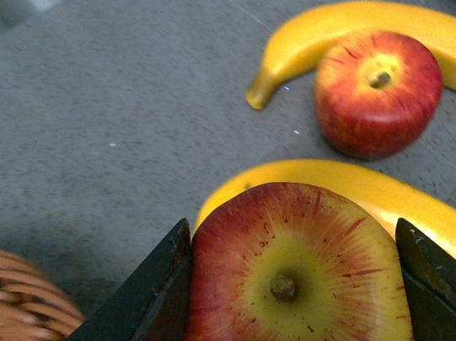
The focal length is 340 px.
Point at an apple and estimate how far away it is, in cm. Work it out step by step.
Location: (296, 270)
Opposite edges: (193, 266), (399, 266)
Span in the image = 399 - 193 = 206 px
Real span ~ 5.2 cm
Depth = focal length * real span / span in the image = 340 * 5.2 / 206 = 8.6 cm
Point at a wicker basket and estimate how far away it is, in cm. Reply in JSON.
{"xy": [32, 317], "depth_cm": 13.1}
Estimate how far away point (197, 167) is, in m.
0.231
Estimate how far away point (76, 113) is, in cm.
27.0
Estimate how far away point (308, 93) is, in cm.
25.0
